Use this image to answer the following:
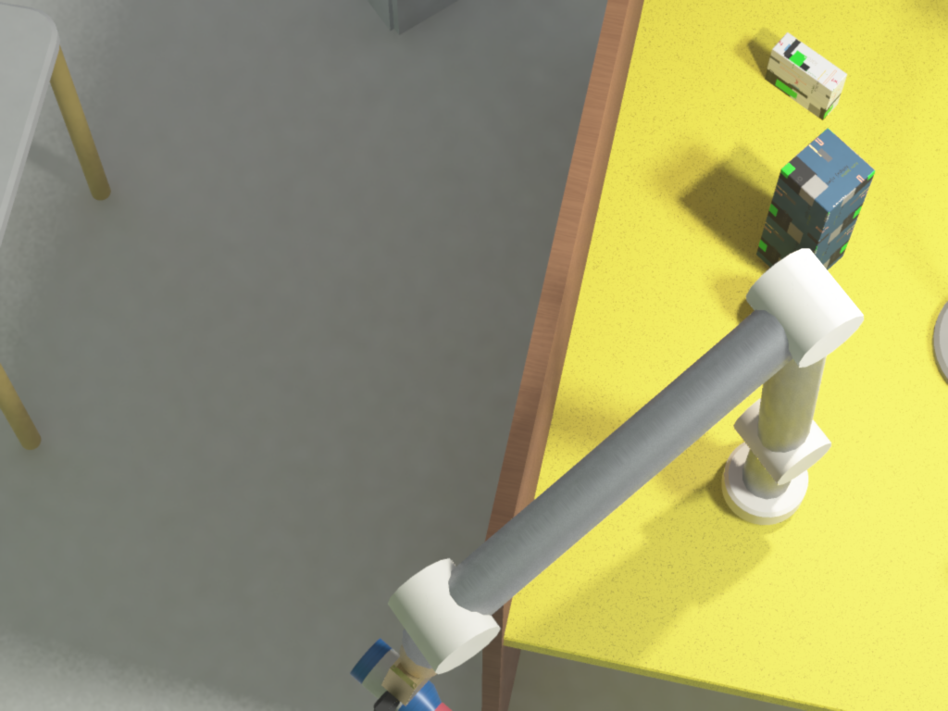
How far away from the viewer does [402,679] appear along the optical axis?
6.539ft

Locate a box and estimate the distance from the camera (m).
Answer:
[804,76], 2.454 m

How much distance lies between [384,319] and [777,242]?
0.840 m

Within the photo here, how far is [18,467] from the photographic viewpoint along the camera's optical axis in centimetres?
300.5

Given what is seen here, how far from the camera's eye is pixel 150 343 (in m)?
3.070

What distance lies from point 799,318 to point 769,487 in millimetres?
496

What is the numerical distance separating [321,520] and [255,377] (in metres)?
0.227

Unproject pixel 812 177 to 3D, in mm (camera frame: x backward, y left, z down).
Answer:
(-2241, -341, -179)

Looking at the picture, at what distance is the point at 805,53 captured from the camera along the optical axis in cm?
245.5

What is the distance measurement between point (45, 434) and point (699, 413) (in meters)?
1.419

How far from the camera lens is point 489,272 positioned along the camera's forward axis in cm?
310.9

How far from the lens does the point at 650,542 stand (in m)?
2.324

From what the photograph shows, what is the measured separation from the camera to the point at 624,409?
93.62 inches

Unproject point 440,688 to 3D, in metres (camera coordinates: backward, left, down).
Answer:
(-2.894, 0.044, 0.433)

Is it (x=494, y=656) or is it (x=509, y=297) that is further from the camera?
(x=509, y=297)

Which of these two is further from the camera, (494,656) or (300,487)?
(300,487)

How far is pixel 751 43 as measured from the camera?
254.0 cm

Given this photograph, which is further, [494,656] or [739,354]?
[494,656]
